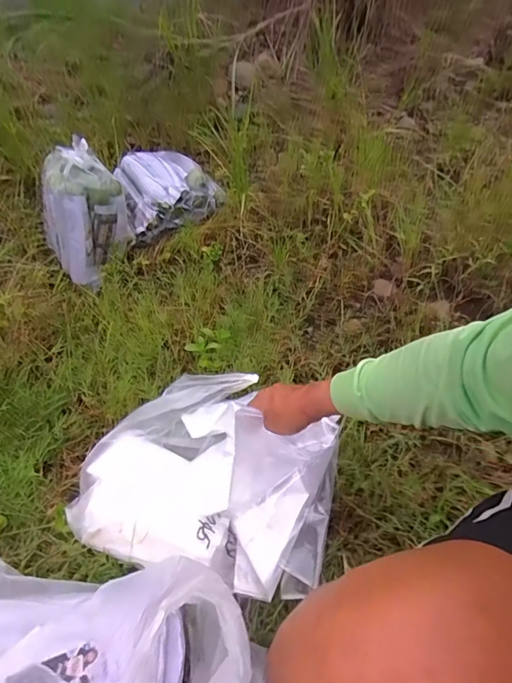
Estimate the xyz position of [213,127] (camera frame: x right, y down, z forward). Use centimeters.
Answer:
(-14.6, -74.4, 152.5)

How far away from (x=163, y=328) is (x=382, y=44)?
1.746 meters

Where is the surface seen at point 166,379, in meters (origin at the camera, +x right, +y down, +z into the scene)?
(-0.175, 0.074, 0.859)

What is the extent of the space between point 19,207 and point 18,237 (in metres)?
0.126

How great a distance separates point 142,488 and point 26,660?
0.812 feet

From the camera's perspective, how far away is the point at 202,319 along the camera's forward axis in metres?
0.954

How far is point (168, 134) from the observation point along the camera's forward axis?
1.492m

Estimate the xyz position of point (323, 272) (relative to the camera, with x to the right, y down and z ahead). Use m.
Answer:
(0.163, -0.166, 1.055)

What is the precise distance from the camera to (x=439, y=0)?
202.0 centimetres

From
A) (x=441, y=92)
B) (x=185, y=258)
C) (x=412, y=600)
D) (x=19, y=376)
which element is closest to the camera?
(x=412, y=600)

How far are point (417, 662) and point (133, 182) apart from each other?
3.952 feet

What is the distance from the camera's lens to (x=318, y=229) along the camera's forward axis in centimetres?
113.9

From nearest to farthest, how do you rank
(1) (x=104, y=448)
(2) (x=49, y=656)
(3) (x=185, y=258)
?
(2) (x=49, y=656) < (1) (x=104, y=448) < (3) (x=185, y=258)

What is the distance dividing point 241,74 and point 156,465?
1.559m

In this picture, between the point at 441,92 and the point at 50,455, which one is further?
the point at 441,92

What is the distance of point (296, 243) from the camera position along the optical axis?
1.107 m

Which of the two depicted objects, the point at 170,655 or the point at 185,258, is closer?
the point at 170,655

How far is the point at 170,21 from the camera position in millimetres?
1379

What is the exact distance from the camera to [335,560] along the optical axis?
2.189 ft

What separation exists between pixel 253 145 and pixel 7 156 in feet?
2.512

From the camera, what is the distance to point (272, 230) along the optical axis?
1.127 meters

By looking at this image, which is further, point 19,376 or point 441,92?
point 441,92

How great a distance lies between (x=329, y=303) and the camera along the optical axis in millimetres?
1015
